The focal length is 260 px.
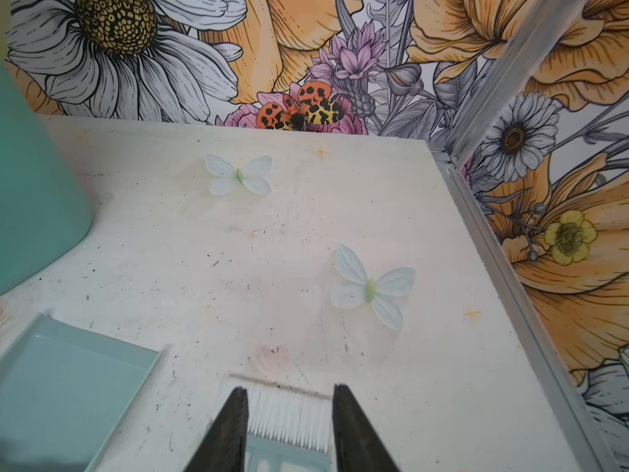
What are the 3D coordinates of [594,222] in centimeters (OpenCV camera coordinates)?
(33.2, -1.4, 35.0)

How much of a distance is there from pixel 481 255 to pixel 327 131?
31.9cm

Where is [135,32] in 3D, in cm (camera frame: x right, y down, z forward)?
(-24.5, -26.0, 35.3)

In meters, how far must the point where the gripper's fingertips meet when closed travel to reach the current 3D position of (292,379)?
0.18

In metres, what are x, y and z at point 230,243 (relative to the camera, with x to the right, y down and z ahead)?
(-0.107, 0.010, 0.324)

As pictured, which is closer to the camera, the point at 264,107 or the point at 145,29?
the point at 145,29

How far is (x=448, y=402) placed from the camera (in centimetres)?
26.8

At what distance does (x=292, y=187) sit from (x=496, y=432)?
34.7cm

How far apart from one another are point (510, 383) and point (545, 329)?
0.509 feet

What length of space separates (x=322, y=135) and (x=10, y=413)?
0.50m

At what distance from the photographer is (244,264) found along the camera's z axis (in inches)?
12.24

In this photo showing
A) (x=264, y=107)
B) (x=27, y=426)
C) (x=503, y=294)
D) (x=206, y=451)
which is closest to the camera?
(x=206, y=451)

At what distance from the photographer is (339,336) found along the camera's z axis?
28.4 centimetres

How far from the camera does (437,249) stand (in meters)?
0.38

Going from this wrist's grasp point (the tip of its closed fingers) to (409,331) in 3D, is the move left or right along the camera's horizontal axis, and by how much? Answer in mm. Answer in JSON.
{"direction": "right", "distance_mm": 115}

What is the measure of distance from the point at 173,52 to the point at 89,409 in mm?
425

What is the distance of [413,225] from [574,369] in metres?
0.26

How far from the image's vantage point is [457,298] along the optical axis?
1.111 ft

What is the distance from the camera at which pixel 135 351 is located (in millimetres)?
237

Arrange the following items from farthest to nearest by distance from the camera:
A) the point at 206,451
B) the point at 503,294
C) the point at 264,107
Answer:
1. the point at 264,107
2. the point at 503,294
3. the point at 206,451

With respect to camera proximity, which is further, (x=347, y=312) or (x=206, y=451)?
(x=347, y=312)

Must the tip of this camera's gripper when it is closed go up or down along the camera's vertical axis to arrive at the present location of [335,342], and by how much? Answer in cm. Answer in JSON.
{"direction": "down", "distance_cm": 5.2}

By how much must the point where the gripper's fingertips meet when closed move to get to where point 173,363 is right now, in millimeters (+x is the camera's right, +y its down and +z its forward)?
(-126, 60, 147)

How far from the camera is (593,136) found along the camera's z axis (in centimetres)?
35.9

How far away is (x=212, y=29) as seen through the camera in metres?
0.37

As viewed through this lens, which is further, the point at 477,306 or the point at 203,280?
the point at 477,306

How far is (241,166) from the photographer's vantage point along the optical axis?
40.3cm
